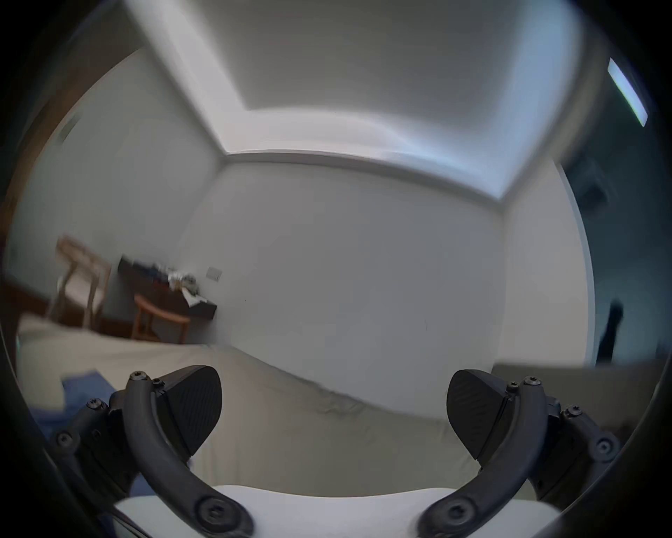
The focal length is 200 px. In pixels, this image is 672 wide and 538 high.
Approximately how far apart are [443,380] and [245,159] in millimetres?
2953

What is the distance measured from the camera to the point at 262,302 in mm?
1480

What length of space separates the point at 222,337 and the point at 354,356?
3.535ft

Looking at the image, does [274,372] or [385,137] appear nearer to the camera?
[274,372]

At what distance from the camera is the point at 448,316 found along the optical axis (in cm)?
129.1

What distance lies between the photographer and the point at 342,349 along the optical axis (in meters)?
1.31

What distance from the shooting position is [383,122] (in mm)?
1426

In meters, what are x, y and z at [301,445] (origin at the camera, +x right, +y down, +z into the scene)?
(-0.119, 0.608, 0.510)

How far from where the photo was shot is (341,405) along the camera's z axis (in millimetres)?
1001

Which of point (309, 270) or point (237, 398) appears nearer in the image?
point (237, 398)

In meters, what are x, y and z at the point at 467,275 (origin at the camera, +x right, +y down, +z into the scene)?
(1.044, 0.044, 1.364)

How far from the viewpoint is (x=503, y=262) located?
4.409 ft

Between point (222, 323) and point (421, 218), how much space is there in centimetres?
190.7

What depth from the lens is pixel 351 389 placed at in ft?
3.97

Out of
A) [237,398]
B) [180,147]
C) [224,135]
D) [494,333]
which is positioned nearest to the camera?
[237,398]

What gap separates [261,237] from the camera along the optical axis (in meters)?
1.67

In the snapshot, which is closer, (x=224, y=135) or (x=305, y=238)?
(x=305, y=238)

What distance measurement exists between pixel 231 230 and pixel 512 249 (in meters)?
2.58

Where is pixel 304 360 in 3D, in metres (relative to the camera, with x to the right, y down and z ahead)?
(-0.226, 0.642, 1.309)

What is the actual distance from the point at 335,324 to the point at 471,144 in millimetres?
1922

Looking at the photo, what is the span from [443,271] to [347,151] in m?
1.41

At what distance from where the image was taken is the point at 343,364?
127.7 cm

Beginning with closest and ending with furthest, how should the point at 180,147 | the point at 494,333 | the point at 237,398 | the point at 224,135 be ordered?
the point at 237,398 < the point at 494,333 < the point at 180,147 < the point at 224,135
